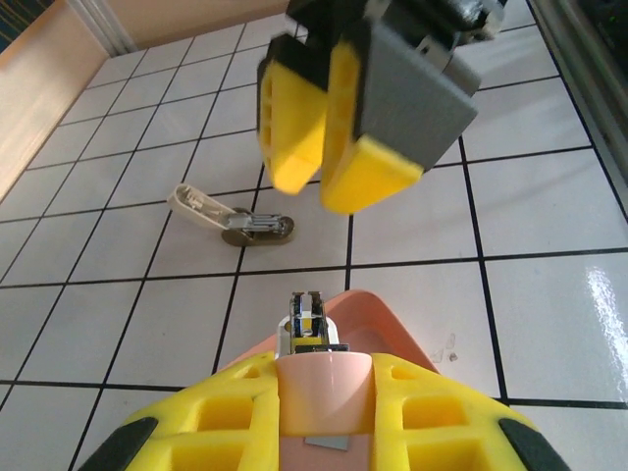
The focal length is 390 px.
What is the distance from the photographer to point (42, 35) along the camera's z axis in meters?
0.626

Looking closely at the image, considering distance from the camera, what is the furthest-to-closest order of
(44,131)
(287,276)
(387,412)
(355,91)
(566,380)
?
(44,131)
(287,276)
(566,380)
(355,91)
(387,412)

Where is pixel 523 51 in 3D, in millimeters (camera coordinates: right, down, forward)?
(223, -197, 406)

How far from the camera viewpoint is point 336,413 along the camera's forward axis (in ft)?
0.221

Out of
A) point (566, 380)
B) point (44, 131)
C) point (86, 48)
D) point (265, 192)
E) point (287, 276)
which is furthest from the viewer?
point (86, 48)

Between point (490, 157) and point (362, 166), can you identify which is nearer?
point (362, 166)

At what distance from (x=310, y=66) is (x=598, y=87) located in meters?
0.303

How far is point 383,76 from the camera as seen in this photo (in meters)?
0.130

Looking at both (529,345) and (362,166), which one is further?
(529,345)

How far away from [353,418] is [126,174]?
49.7 cm

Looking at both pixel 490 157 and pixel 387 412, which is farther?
pixel 490 157

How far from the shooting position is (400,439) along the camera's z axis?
0.192 feet

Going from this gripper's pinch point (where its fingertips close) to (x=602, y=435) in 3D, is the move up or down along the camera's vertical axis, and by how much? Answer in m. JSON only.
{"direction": "down", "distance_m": 0.072}

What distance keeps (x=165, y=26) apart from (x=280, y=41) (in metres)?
0.690

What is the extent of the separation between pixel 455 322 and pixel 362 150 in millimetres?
175

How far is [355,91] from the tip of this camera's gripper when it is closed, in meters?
0.095

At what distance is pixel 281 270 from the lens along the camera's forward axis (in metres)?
0.332

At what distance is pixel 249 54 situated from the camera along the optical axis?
0.580m

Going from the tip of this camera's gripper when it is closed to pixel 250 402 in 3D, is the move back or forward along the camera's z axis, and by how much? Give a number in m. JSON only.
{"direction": "back", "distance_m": 0.023}

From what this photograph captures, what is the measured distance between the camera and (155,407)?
68 mm

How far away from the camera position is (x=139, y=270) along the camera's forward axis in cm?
38.2

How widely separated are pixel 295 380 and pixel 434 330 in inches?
8.34

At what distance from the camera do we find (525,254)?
0.278m

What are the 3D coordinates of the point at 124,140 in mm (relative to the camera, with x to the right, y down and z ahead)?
(-262, -135, 538)

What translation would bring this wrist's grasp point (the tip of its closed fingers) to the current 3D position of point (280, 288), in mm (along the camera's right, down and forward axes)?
(-28, 8, 228)

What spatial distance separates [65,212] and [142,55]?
37.3cm

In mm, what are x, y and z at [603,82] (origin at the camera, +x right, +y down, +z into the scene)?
(260, -138, 343)
